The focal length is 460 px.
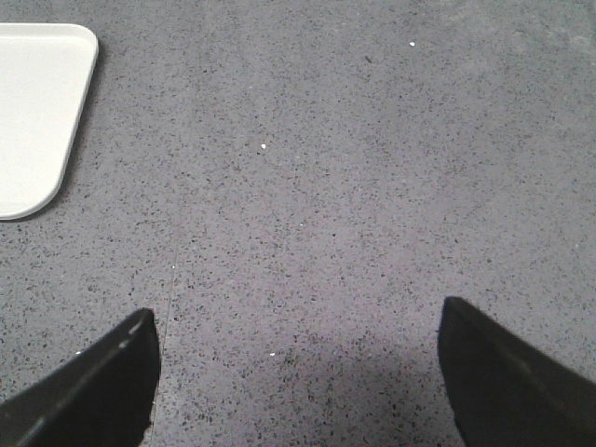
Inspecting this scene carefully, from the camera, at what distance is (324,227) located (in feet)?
1.182

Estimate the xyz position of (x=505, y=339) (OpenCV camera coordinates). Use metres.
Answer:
(0.041, 0.025, 0.091)

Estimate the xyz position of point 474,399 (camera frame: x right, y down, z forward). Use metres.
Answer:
(0.037, 0.039, 0.096)

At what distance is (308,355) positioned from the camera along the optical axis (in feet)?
1.013

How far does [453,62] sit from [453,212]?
18.2 cm

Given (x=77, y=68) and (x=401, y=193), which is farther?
(x=77, y=68)

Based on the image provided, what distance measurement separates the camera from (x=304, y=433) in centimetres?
28.4

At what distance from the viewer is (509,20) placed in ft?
1.667

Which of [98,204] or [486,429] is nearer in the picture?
[486,429]

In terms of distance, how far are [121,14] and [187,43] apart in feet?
0.278

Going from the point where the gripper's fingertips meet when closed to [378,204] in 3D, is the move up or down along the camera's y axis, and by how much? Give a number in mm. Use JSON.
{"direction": "up", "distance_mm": 39}

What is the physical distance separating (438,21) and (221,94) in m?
0.254

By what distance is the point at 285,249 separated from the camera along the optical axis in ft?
1.146

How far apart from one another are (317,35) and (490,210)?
9.95 inches

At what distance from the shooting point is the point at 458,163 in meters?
0.400

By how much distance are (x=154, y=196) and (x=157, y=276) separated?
0.071 meters

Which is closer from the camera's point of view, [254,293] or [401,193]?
[254,293]

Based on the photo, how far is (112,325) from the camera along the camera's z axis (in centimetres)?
31.3

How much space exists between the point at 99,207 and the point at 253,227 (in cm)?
12.3

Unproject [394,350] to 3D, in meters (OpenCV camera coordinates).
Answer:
(0.067, 0.094, 0.312)

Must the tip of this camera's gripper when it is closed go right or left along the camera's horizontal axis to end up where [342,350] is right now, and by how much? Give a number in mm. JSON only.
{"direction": "right", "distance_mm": 29}

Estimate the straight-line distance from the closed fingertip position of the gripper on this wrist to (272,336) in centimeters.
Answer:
20.6

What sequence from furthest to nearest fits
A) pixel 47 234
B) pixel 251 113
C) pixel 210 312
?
pixel 251 113, pixel 47 234, pixel 210 312

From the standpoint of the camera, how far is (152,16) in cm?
48.9

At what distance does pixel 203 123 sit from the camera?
0.412m

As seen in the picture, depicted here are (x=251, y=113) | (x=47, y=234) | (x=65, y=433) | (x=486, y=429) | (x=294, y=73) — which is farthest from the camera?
(x=294, y=73)

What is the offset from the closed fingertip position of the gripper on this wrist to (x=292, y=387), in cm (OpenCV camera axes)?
(-0.4, 8.1, 18.1)
